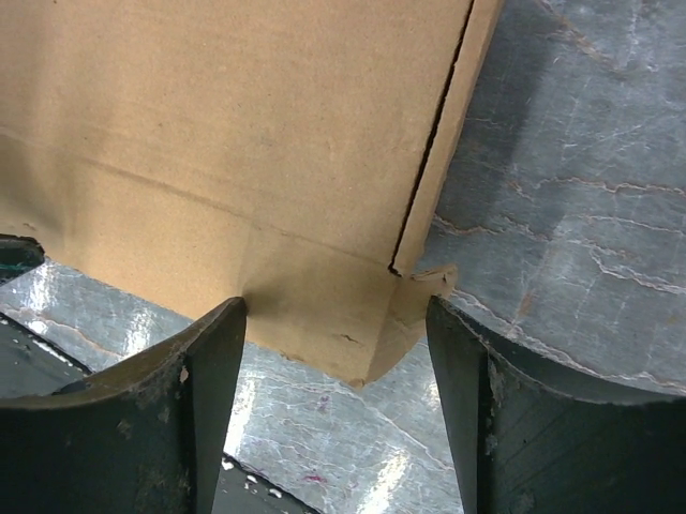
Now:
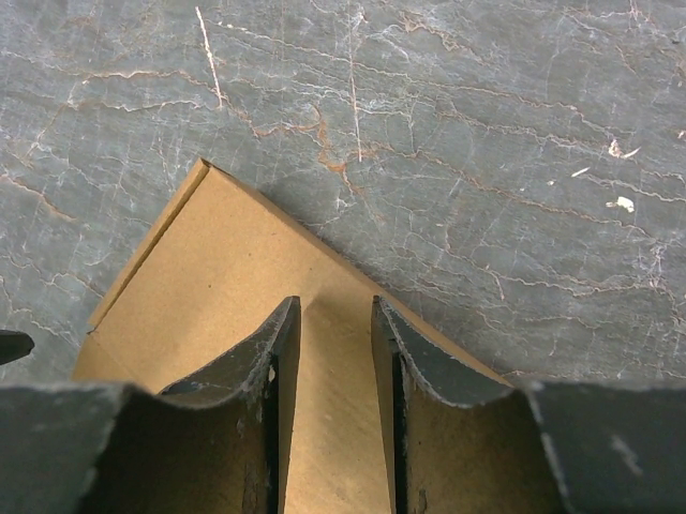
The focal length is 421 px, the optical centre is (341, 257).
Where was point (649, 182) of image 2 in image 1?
out of view
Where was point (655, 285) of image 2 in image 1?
out of view
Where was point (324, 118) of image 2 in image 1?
out of view
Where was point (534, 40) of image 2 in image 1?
out of view
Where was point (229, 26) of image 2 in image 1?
out of view
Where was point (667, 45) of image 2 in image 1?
out of view
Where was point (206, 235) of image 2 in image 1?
out of view
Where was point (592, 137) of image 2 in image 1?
out of view
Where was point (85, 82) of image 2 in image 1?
out of view
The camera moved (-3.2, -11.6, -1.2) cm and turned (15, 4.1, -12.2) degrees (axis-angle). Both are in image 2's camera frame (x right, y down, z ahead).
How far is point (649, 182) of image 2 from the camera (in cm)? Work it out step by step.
Same point in image 1: out of view, so can't triangulate
Depth by eye ≈ 18.2 cm
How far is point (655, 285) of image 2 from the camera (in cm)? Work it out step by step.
Same point in image 1: out of view, so can't triangulate
Depth by eye ≈ 17.7 cm
